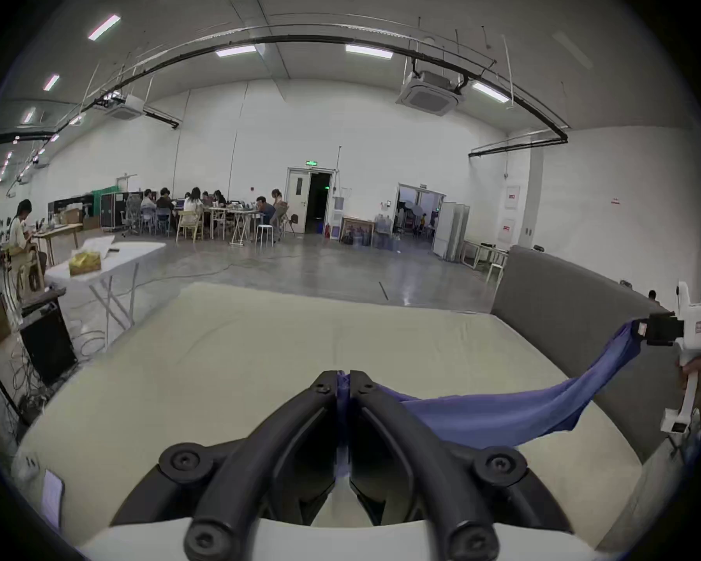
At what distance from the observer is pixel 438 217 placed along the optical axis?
22.858 feet

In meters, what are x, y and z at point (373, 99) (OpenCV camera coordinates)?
(0.795, -5.866, 5.582)

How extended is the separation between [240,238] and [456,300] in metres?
4.78

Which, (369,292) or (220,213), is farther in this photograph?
(220,213)

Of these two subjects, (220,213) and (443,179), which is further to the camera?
(443,179)

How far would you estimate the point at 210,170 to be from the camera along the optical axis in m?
5.88

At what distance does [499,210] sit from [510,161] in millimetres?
2048

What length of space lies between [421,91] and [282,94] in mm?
4735

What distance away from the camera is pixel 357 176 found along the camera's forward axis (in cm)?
650.7

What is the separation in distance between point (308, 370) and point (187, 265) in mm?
3147

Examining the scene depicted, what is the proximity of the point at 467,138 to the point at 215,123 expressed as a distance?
8.83 m

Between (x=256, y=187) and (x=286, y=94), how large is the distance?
11.076 ft

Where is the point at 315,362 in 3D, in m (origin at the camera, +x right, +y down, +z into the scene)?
(-0.117, 0.274, 0.703)

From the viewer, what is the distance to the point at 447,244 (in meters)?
6.39

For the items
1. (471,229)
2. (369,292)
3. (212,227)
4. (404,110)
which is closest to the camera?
(369,292)

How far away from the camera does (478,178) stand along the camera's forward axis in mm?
6674

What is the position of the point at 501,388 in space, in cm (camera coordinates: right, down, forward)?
(56.4, 40.4, 63.6)

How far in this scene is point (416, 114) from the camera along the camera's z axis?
5816 mm

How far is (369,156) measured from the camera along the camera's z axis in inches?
248.20

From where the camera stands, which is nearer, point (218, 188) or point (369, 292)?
point (369, 292)

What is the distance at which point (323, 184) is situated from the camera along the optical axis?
676.3 cm

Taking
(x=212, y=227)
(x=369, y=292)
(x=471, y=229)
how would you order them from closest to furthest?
(x=369, y=292), (x=212, y=227), (x=471, y=229)

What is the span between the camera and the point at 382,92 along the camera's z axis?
548.4cm
